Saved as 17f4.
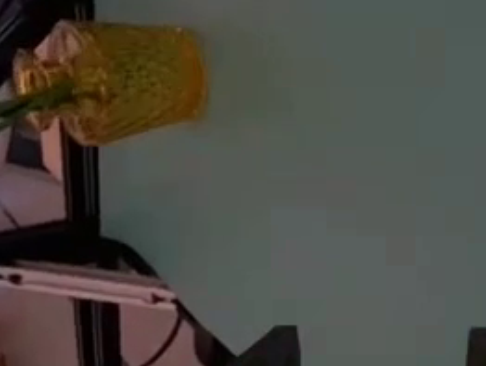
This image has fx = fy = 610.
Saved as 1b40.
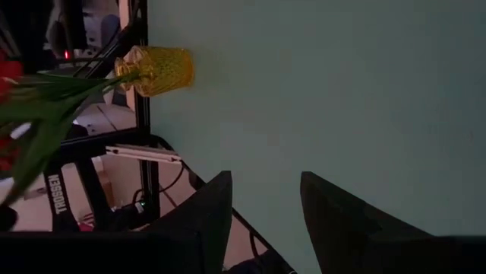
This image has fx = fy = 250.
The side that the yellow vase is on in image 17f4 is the left.
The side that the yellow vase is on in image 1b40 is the left.
